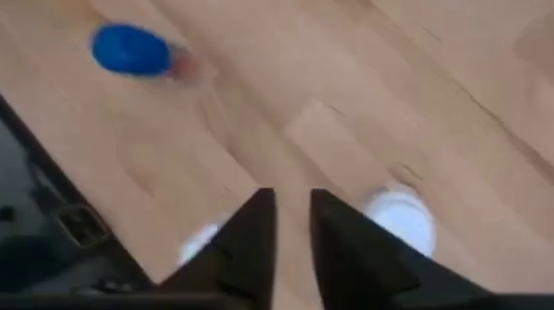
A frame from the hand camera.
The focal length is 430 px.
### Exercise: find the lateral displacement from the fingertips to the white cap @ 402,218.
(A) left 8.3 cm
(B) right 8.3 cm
B

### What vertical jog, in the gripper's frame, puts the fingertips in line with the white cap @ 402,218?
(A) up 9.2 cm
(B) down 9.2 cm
B

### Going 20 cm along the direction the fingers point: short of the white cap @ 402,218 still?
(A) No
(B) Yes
A

